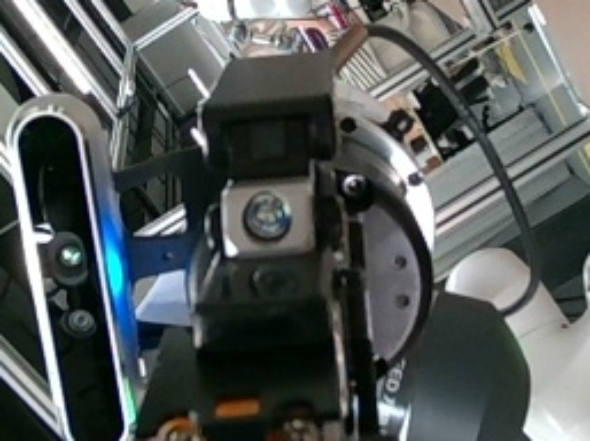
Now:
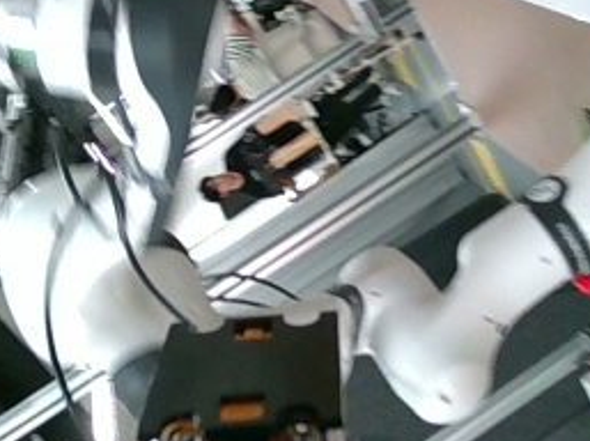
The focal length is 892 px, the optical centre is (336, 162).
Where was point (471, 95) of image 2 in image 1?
out of view
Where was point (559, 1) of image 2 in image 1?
out of view
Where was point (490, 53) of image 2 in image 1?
out of view
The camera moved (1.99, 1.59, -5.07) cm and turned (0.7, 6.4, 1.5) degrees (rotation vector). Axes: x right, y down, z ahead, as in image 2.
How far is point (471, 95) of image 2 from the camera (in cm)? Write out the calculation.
In image 1: out of view, so can't triangulate
Estimated depth ≈ 161.7 cm
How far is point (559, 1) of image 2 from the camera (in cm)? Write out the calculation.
In image 1: out of view, so can't triangulate
Estimated depth ≈ 57.8 cm
